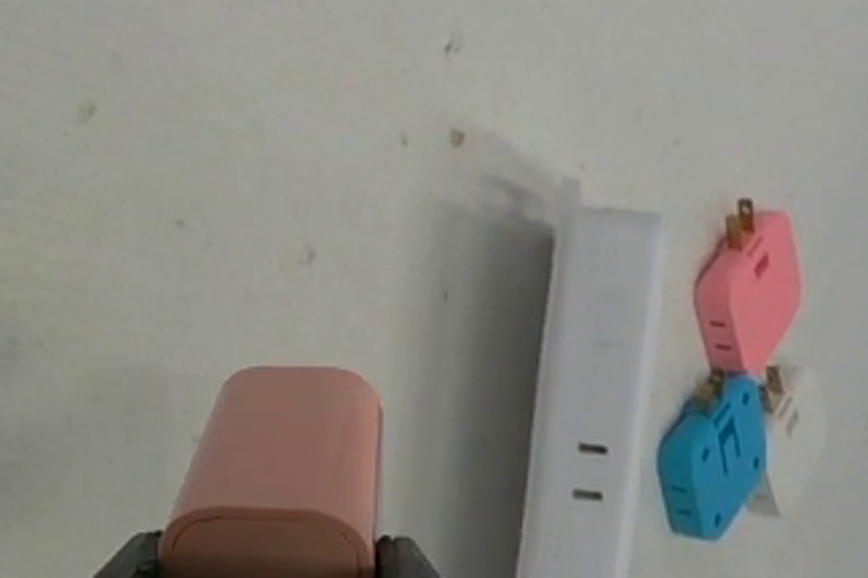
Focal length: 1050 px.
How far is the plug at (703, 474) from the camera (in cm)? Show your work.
True size ≈ 7.3 cm
Edge pixels: (671, 523), (760, 389)
Size in pixels = √((760 − 671)² + (523 − 389)²) = 161 px
Depth = focal length × true size / size in pixels = 1050 × 7.3 / 161 = 47.6 cm
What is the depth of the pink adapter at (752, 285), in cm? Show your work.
True size ≈ 7.5 cm
Edge pixels: (713, 367), (786, 215)
Size in pixels = √((786 − 713)² + (367 − 215)²) = 169 px
Depth = focal length × true size / size in pixels = 1050 × 7.5 / 169 = 46.6 cm
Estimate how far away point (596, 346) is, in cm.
28.8
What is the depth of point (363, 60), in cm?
28.4
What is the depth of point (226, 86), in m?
0.253
